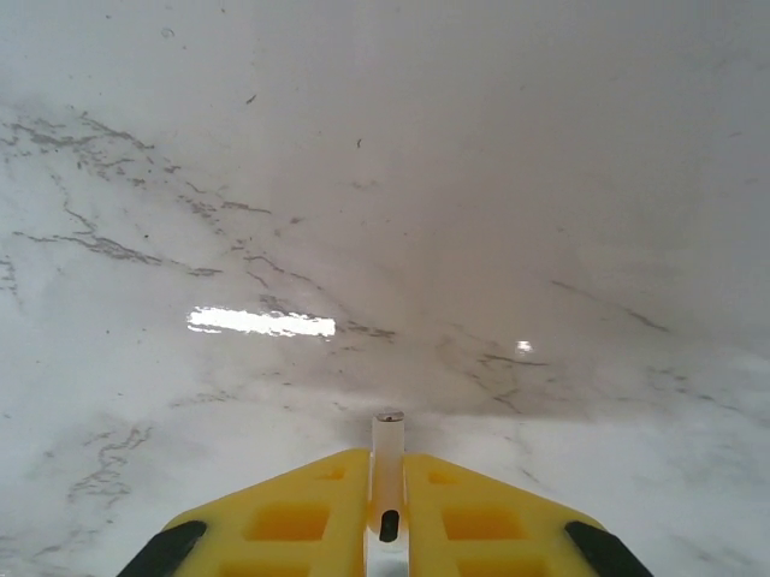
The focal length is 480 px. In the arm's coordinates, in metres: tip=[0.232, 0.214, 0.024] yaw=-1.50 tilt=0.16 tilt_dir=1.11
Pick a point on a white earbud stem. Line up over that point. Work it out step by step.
White earbud stem: at (388, 447)
Spot straight below the gripper: (392, 445)
Offset right in the picture ~ 0.000 m
Offset up in the picture ~ 0.000 m
Picture right, in the arm's axes = (cos(yaw), sin(yaw)) = (cos(-1.50), sin(-1.50)) = (0.071, -0.997)
Picture up, in the arm's axes = (-sin(yaw), cos(yaw)) = (0.997, 0.071)
Move = offset right * picture right + offset up * picture up = 0.000 * (0.071, -0.997) + 0.000 * (0.997, 0.071) = (0.000, 0.000) m
Target = tip + move = (0.232, 0.214) + (0.000, 0.000) = (0.232, 0.214) m
Length of the move = sqrt(0.000**2 + 0.000**2) = 0.000 m
Lined up already (within 0.02 m)? 0.000 < 0.02, so yes
